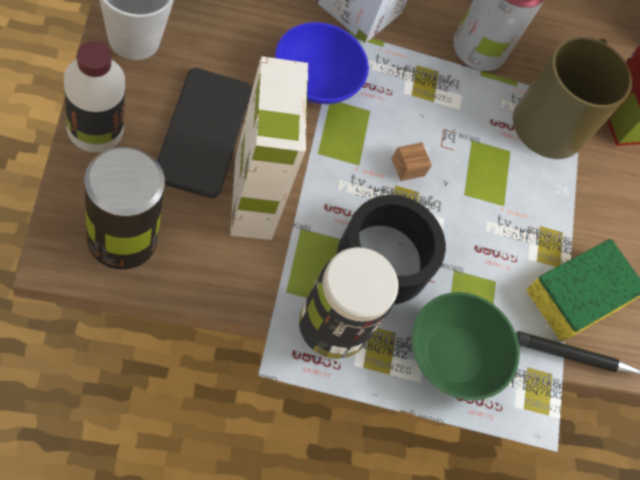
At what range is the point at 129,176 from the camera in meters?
0.770

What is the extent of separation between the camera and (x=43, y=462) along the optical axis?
1.544m

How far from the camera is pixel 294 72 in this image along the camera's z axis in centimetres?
78.7

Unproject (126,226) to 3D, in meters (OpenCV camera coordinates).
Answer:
(-0.164, -0.011, 0.777)

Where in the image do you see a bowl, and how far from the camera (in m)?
(326, 60), 1.012 m

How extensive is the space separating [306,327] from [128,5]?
0.397 meters

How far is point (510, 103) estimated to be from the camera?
104.6cm

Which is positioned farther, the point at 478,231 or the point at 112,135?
the point at 478,231

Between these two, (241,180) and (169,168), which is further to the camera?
(169,168)

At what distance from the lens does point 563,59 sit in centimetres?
99.8

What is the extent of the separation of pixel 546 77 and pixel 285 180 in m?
0.331

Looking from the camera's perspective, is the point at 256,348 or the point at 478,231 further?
the point at 256,348

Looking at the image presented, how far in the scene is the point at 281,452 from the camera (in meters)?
1.635

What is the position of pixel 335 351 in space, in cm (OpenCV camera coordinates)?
(1.4, 10.3, 84.4)

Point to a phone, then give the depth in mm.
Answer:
(203, 132), 936 mm

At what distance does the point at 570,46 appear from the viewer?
97.6 centimetres

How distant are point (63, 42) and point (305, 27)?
1.064 m

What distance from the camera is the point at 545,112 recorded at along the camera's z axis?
972mm

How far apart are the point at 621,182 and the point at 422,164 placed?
0.246m
